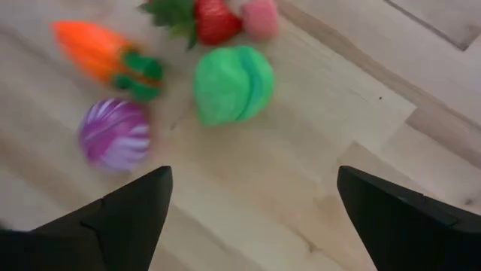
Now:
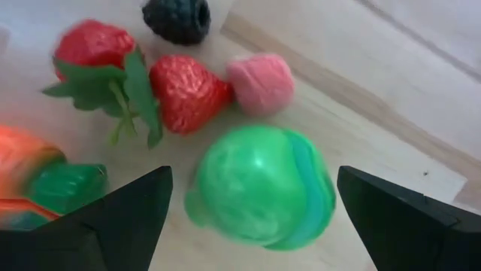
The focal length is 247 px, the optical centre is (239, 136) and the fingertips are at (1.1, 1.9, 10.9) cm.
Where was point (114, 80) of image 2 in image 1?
[177, 8]
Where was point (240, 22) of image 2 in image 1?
out of view
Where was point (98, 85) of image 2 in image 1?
[168, 10]
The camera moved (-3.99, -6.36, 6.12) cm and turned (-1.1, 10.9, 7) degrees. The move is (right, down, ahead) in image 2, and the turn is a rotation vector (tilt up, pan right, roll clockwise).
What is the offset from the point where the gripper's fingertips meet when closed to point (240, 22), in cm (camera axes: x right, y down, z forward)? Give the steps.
Match in image 1: out of view, so can't triangulate
Depth by eye ≈ 11.9 cm
Right of the camera = (x − centre x) × depth / focal length = (240 − 239) × 11.9 / 247 = 0.0 cm
Down from the camera = (y − centre y) × depth / focal length = (22 − 136) × 11.9 / 247 = -5.5 cm
From the fingertips = (right, down, depth) − fingertips = (0.0, -5.5, 11.9) − (1.1, 1.9, 10.9) = (-1.1, -7.4, 1.0) cm
Would closing now pinch that exact spot? no
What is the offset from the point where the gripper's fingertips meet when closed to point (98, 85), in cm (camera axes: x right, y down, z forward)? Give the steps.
Match in image 1: (168, 10)
Lens distortion: small
Corrected for the turn = (168, 10) rotated by (1.1, -10.9, -7) degrees = (95, 6)
Disparity in y = 6 − 85 = -79 px
Pixels from centre = 6 − 136 = -130 px
Depth = (focal length × move down − pixels from centre × move ahead) / disparity = (247 × (-6.36) − (-130) × 6.12) / (-79) = (-1570.92 − (-795.6)) / (-79) = -775.32 / (-79) = 9.8 cm
Right of the camera = (x − centre x) × depth / focal length = (98 − 239) × 9.8 / 247 = -5.6 cm
Down from the camera = (y − centre y) × depth / focal length = (85 − 136) × 9.8 / 247 = -2.0 cm
From the fingertips = (right, down, depth) − fingertips = (-5.6, -2.0, 9.8) − (1.1, 1.9, 10.9) = (-6.7, -3.9, -1.1) cm
Would closing now pinch that exact spot? no
